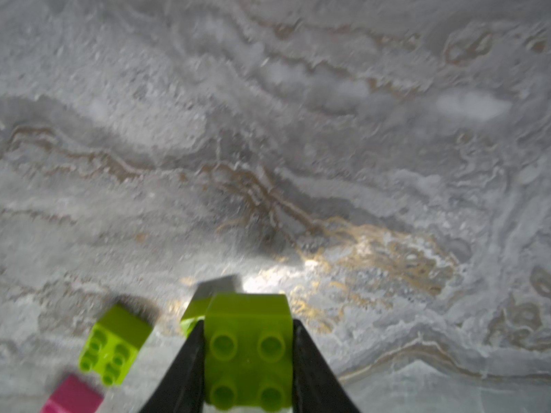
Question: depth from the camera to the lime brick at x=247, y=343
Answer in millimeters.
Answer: 84 millimetres.

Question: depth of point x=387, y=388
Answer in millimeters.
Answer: 161 millimetres.

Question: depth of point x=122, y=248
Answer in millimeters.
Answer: 141 millimetres.

